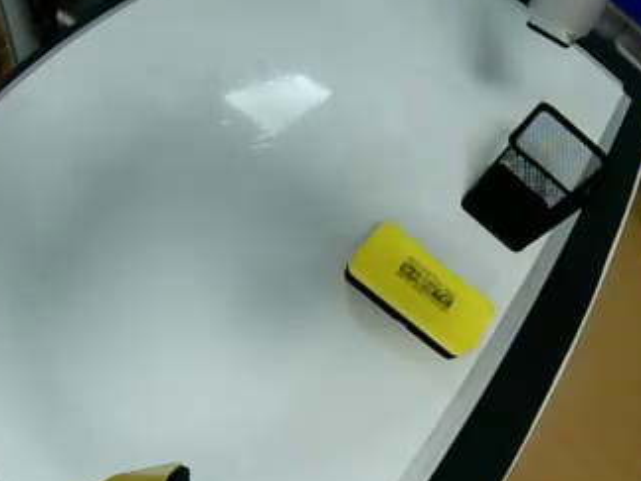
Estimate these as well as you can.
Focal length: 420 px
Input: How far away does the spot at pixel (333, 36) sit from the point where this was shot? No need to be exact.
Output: Roughly 0.44 m from the viewpoint.
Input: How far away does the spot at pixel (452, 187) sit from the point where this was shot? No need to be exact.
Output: Roughly 0.37 m from the viewpoint.
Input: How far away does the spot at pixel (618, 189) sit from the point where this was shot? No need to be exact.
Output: Roughly 0.41 m from the viewpoint.
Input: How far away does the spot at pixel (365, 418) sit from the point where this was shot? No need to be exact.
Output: Roughly 0.27 m from the viewpoint.
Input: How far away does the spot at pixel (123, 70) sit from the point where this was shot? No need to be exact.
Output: Roughly 0.39 m from the viewpoint.
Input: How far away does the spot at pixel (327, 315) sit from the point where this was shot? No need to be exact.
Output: Roughly 0.30 m from the viewpoint.
